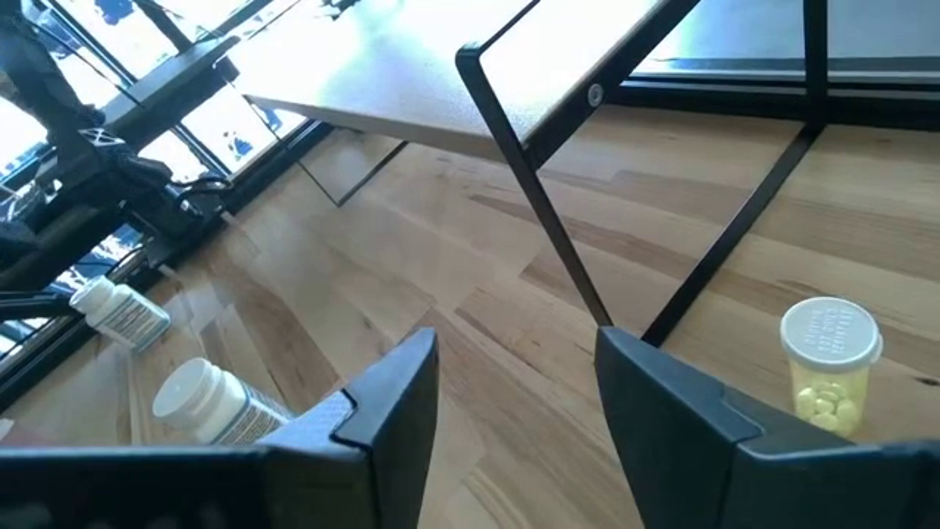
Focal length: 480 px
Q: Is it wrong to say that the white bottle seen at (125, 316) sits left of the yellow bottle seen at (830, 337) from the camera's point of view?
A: No.
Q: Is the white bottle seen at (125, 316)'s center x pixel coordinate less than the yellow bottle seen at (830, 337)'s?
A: Yes.
